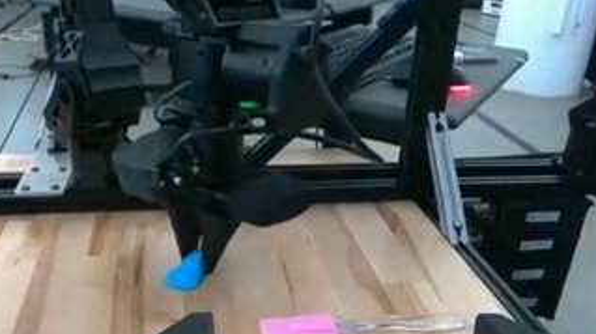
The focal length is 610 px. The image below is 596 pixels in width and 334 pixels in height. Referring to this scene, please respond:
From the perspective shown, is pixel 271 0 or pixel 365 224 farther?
pixel 365 224

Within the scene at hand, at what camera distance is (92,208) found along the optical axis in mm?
646

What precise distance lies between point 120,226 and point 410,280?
294mm

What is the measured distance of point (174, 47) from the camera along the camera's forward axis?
0.494 metres

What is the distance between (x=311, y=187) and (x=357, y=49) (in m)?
0.158

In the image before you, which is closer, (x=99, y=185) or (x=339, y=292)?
(x=339, y=292)

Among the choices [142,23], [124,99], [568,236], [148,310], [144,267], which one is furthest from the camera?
[142,23]

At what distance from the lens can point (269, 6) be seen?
48.6 cm

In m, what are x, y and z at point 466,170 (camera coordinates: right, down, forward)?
(0.211, 0.006, 0.766)

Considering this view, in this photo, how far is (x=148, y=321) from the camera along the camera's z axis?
0.471 m

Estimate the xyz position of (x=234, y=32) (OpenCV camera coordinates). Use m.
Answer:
(-0.047, -0.097, 0.455)

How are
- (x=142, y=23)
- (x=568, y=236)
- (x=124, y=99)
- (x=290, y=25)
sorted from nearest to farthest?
(x=290, y=25)
(x=124, y=99)
(x=568, y=236)
(x=142, y=23)

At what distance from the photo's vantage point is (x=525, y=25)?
3760 mm

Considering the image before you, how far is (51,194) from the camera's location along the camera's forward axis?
634mm

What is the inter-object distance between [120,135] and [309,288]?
263mm

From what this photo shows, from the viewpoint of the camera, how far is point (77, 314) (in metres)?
0.475

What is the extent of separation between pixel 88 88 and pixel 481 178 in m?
0.464

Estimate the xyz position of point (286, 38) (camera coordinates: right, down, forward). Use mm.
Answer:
(-8, -89, 437)

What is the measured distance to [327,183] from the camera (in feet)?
2.304

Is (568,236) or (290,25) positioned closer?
(290,25)

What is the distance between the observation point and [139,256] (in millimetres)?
564

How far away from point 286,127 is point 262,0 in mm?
111

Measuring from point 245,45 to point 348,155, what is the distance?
1.372 ft
